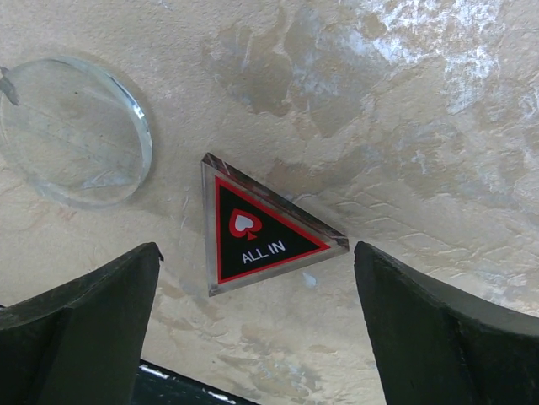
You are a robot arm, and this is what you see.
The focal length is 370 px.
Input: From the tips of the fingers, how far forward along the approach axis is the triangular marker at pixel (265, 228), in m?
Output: 0.017 m
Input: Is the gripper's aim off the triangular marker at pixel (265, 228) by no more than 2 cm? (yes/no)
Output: Yes
